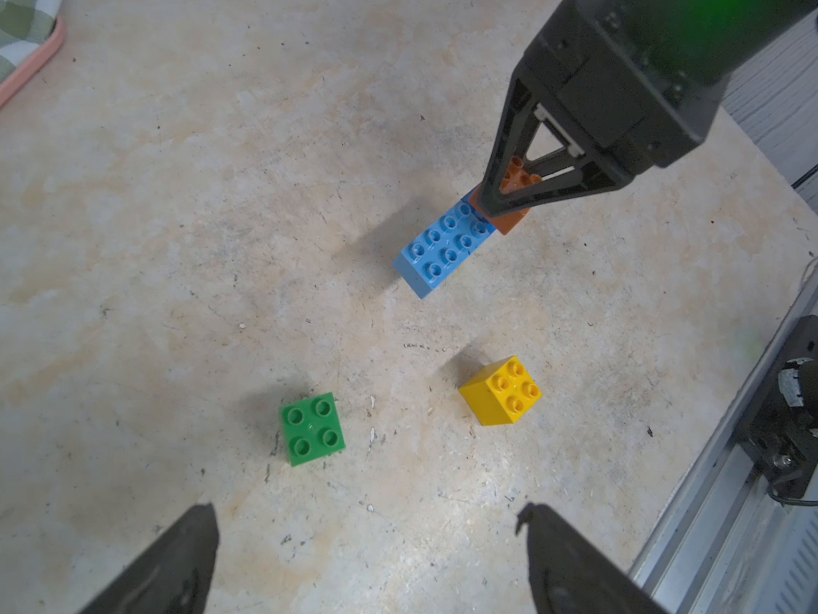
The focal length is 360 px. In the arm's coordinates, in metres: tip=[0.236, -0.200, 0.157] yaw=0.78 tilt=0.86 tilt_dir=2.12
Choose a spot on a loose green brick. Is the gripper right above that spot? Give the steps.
Loose green brick: pixel (312, 427)
Spot straight below the gripper: (302, 480)
Gap right in the picture: about 0.001 m
Gap up in the picture: about 0.028 m
Picture right, in the arm's axes = (cos(yaw), sin(yaw)) = (cos(0.78), sin(0.78)) = (0.711, 0.703)
Picture up, in the arm's axes = (-sin(yaw), cos(yaw)) = (-0.703, 0.711)
Move = gap right * picture right + gap up * picture up = 0.001 * (0.711, 0.703) + 0.028 * (-0.703, 0.711) = (-0.019, 0.021) m
Target = tip + move = (0.236, -0.200) + (-0.019, 0.021) = (0.217, -0.179) m
Distance to move = sqrt((-0.019)^2 + 0.021^2) = 0.028 m
Lined up (within 0.02 m)? 0.028 >= 0.02, so no
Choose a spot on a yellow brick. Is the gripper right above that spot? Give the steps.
Yellow brick: pixel (499, 390)
Spot straight below the gripper: (302, 480)
Gap right in the picture: about 0.121 m
Gap up in the picture: about 0.051 m
Picture right, in the arm's axes = (cos(yaw), sin(yaw)) = (cos(0.78), sin(0.78)) = (0.711, 0.703)
Picture up, in the arm's axes = (-sin(yaw), cos(yaw)) = (-0.703, 0.711)
Move = gap right * picture right + gap up * picture up = 0.121 * (0.711, 0.703) + 0.051 * (-0.703, 0.711) = (0.050, 0.121) m
Target = tip + move = (0.236, -0.200) + (0.050, 0.121) = (0.286, -0.079) m
Distance to move = sqrt(0.050^2 + 0.121^2) = 0.131 m
Lined up (within 0.02 m)? 0.131 >= 0.02, so no
